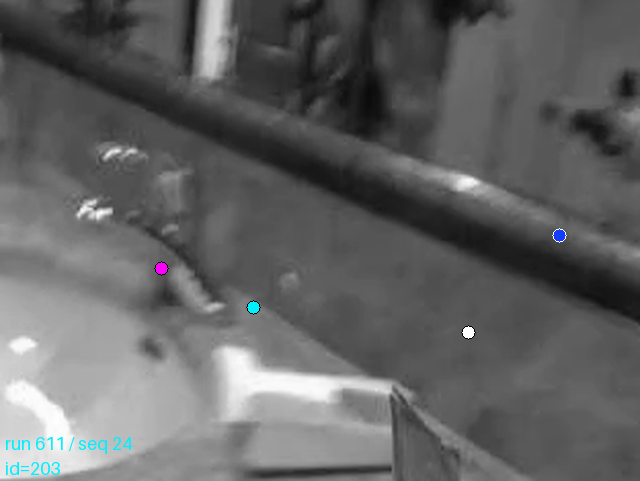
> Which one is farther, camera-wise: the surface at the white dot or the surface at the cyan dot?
surface at the cyan dot
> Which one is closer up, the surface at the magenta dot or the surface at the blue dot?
surface at the blue dot
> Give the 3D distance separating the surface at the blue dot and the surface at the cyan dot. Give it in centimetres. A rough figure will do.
39
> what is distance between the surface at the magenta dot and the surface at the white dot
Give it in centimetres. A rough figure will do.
36
